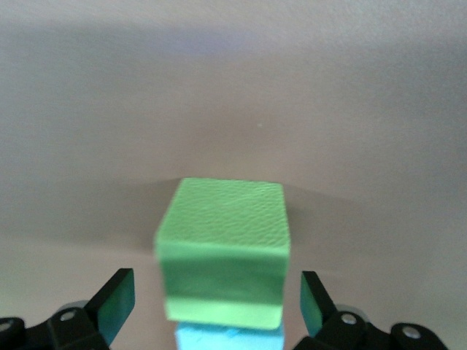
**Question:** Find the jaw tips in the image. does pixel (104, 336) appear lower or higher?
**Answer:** lower

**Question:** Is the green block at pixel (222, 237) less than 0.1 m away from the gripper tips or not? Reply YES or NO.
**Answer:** YES

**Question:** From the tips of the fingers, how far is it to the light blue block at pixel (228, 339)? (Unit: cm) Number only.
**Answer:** 3

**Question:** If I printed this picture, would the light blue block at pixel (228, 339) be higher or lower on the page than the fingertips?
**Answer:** lower

